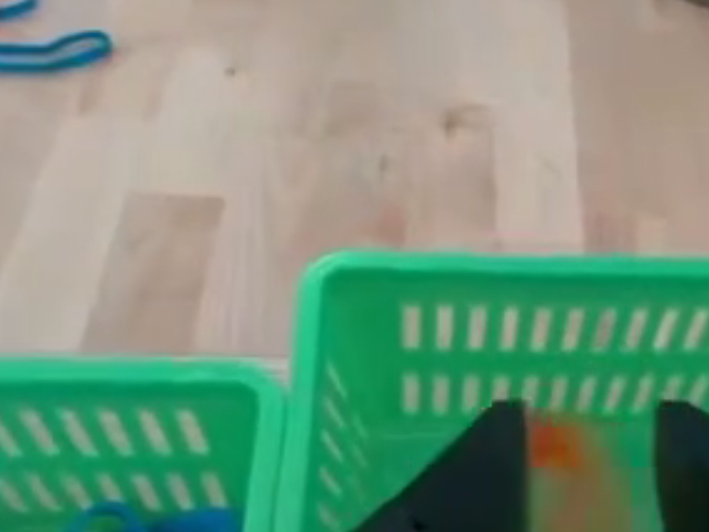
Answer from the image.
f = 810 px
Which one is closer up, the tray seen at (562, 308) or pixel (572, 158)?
The nearer one is the tray seen at (562, 308).
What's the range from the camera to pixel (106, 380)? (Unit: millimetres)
155 millimetres or so.
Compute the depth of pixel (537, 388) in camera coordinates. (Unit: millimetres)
The depth is 186 millimetres.
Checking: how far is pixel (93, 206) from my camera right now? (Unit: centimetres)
The camera is 43.5 centimetres from pixel (93, 206).
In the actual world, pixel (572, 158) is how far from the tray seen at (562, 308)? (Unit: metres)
Looks like 0.290 metres.
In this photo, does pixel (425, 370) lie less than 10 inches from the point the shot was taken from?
yep
